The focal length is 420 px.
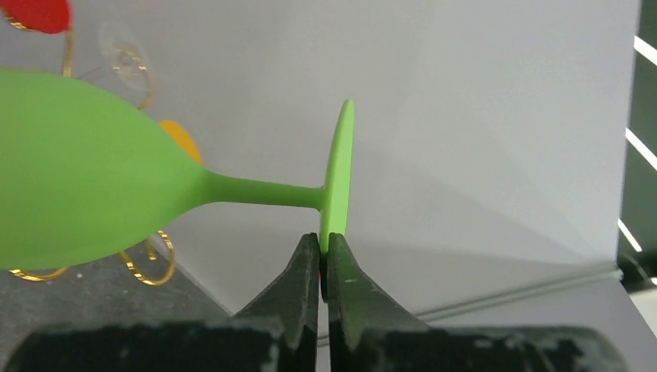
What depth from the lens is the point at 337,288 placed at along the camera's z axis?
93mm

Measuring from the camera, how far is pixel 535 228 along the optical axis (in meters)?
0.929

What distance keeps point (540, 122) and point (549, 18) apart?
0.191 metres

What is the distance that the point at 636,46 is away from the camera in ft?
2.147

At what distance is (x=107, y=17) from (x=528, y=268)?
3.328 ft

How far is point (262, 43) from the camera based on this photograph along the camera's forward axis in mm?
621

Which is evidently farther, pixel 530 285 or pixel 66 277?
pixel 530 285

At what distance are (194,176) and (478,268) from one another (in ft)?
3.244

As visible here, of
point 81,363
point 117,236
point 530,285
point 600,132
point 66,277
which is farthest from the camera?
point 530,285

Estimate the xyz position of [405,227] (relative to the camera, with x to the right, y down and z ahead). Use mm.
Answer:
(167, 91, 908)

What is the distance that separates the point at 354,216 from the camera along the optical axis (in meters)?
0.876

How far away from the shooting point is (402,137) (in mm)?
749

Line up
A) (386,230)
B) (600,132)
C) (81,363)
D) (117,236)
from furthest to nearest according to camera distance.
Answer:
(386,230), (600,132), (117,236), (81,363)

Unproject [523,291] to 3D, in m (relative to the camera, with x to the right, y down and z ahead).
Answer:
(0.500, 0.272, 1.068)

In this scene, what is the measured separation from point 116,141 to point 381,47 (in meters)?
0.563

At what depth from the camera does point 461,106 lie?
0.713 meters

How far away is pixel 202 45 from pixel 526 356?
2.158 feet

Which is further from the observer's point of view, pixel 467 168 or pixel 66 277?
pixel 467 168

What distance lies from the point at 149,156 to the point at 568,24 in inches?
26.93

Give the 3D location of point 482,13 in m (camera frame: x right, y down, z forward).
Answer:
(0.225, -0.252, 0.607)

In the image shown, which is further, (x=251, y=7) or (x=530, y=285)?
(x=530, y=285)

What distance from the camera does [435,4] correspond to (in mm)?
596

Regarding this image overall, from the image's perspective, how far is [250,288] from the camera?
102.7 centimetres
